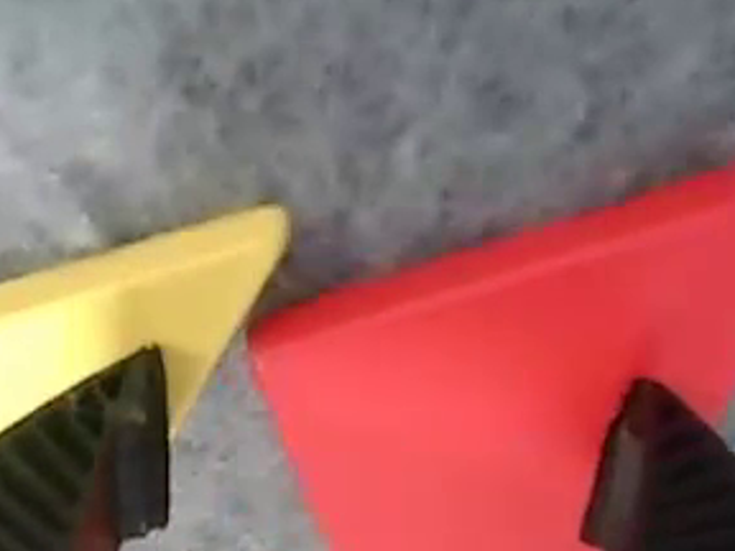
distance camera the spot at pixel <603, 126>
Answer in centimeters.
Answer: The depth is 11.6 cm.
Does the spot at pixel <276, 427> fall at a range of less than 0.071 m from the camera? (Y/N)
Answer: N
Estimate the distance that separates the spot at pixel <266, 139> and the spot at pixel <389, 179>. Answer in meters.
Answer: Estimated: 0.013 m.
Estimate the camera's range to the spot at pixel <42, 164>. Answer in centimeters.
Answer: It's roughly 11.4 cm from the lens.
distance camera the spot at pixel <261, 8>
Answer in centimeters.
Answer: Around 10.8 cm.
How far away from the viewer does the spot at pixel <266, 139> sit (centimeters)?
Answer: The camera is 11.4 cm from the spot at pixel <266, 139>.
